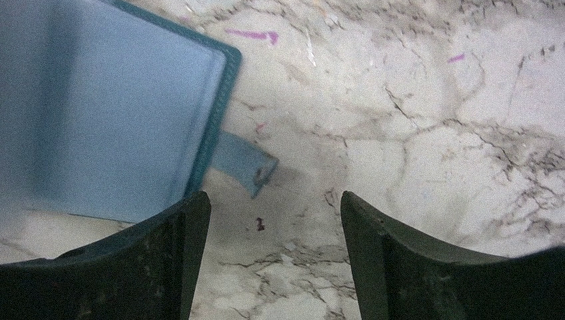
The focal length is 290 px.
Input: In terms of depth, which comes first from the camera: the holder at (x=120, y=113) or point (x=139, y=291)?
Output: Point (x=139, y=291).
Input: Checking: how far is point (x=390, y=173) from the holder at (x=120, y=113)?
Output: 16.0 centimetres.
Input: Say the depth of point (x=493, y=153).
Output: 20.1 centimetres.
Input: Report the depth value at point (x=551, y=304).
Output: 3.5 centimetres.
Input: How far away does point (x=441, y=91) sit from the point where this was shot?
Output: 17.7 centimetres.
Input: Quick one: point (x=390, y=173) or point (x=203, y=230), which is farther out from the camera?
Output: Point (x=390, y=173).
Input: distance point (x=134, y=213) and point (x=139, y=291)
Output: 9.1 centimetres.
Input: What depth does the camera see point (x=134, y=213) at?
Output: 15.8 centimetres.
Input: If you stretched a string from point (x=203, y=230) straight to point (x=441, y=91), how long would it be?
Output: 16.1 centimetres.
